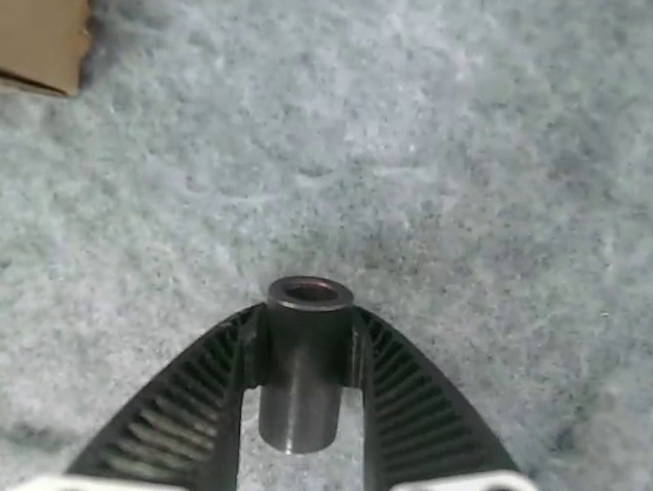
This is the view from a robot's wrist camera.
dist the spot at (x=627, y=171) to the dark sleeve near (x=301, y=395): 9 centimeters.
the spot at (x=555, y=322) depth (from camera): 13 centimeters.
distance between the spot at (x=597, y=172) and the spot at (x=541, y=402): 6 centimeters.
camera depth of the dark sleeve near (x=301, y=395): 11 centimeters.
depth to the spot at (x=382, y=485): 8 centimeters.
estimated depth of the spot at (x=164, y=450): 8 centimeters.
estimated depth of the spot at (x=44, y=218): 13 centimeters.
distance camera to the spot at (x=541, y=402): 13 centimeters.
